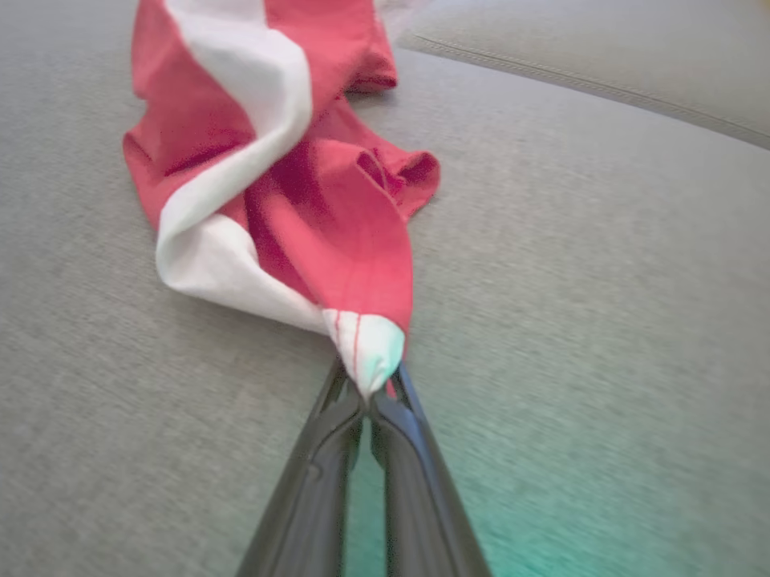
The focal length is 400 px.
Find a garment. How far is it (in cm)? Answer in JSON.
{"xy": [281, 193], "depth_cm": 12.6}
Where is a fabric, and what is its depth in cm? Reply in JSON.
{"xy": [702, 61], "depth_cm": 40.3}
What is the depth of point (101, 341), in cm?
12.0
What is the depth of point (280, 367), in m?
0.117
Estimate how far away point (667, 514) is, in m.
0.099
